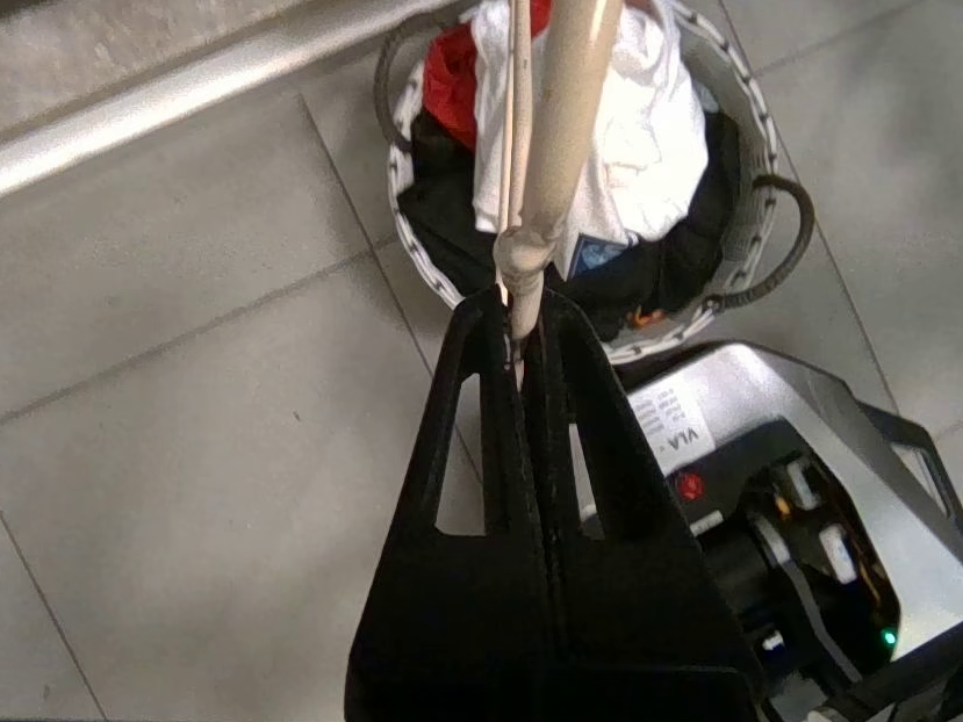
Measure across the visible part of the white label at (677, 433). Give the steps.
Real size ≈ 9.5 cm
Opposite edges: (655, 383), (690, 461)
Apparent size = √((690 − 655)² + (461 − 383)²) = 85 px
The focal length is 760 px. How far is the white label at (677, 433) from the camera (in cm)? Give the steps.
Depth = focal length × real size / apparent size = 760 × 9.5 / 85 = 84.9 cm
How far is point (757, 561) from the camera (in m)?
0.86
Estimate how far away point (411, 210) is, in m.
0.71
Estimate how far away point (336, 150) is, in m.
1.03
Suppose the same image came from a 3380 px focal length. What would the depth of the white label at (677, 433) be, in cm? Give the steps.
Depth = focal length × real size / apparent size = 3380 × 9.5 / 85 = 377.8 cm
